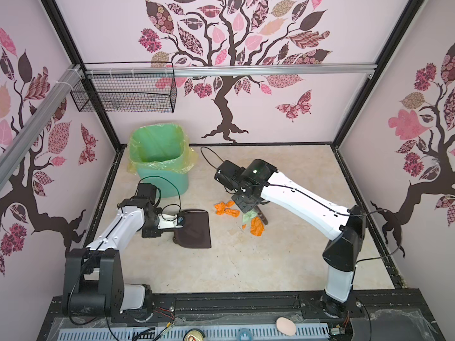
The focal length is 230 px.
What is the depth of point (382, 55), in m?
0.894
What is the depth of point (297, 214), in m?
0.516
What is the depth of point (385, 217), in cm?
95.4
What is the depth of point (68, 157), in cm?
85.5
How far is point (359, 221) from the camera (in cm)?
46.6
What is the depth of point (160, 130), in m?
0.954
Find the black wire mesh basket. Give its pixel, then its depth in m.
(125, 87), 0.964 m
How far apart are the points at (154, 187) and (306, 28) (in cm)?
78.6
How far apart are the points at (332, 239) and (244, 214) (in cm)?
49.5
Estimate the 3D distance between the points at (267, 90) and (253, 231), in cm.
62.8
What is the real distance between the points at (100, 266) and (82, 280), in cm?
7.9
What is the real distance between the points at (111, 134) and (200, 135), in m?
0.450
